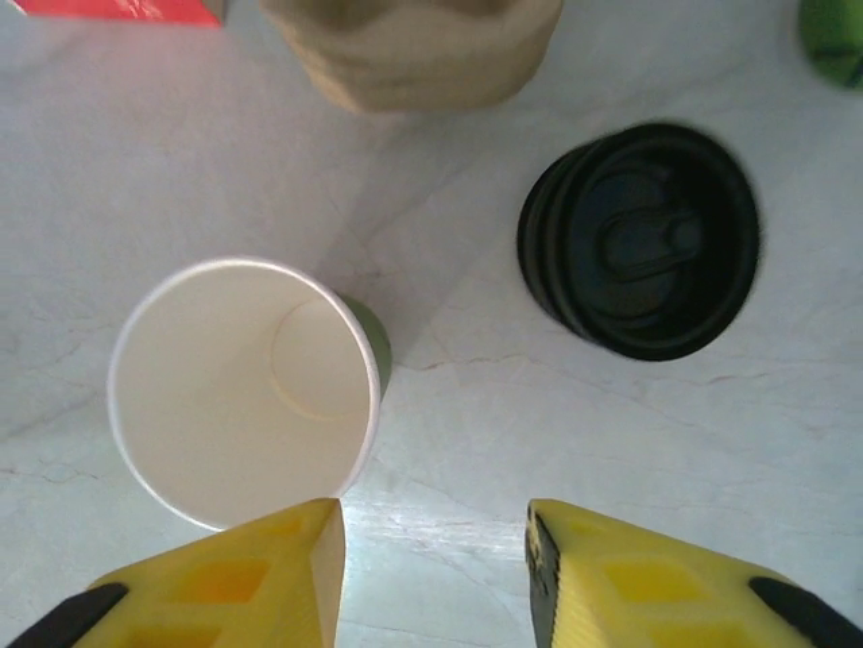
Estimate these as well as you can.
Question: Where's the black lid at (649, 223) relative to you, gripper frame, all three ways, in inches?
Answer: 3.7 inches right / 0.5 inches up / 6.0 inches forward

Question: In the approach direction, what's the distance between the fingertips and the green paper cup at (831, 23), in inches?
Answer: 6.9 inches

Question: Does the end effector need a leftward or rightward shift to align with the green paper cup at (831, 23)?
Answer: right

